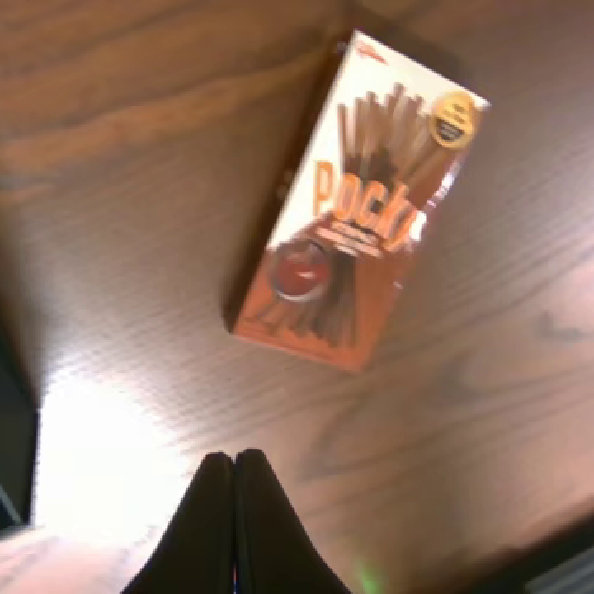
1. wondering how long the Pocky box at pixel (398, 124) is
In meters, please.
0.145 meters
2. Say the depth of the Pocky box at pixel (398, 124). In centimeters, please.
24.3 centimeters
